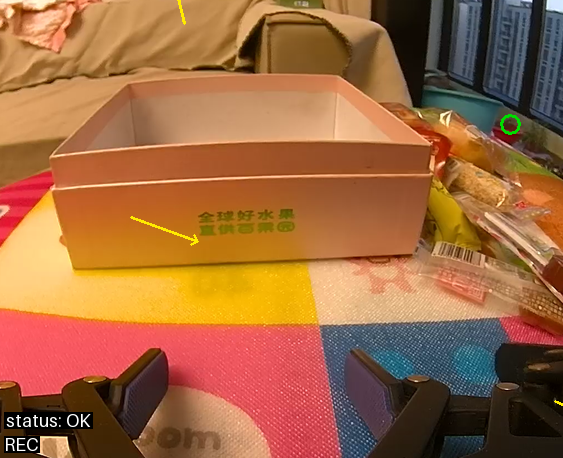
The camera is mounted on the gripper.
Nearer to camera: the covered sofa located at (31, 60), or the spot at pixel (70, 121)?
spot at pixel (70, 121)

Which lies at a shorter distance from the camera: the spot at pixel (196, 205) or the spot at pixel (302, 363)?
spot at pixel (302, 363)

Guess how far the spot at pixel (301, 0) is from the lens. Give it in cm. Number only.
125.0

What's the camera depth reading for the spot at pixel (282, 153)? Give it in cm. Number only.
21.3

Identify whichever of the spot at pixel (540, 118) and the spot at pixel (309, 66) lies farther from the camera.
spot at pixel (540, 118)

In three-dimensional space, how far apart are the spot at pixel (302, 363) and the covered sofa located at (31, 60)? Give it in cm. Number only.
147.5

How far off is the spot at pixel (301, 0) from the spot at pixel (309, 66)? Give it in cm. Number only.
64.5

